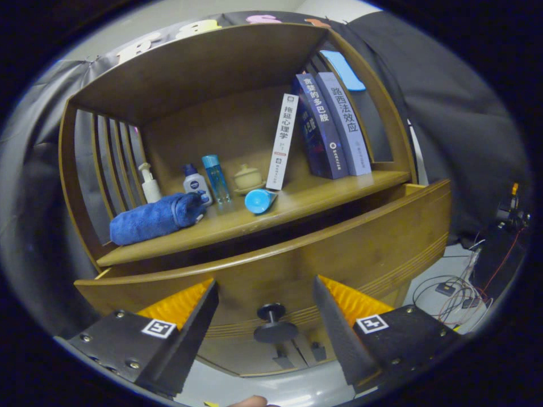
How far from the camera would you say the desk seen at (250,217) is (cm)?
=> 24.3 centimeters.
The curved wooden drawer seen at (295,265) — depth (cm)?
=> 14.8 centimeters.
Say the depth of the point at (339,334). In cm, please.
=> 7.1 centimeters.
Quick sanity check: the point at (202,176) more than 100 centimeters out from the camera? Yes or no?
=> No.
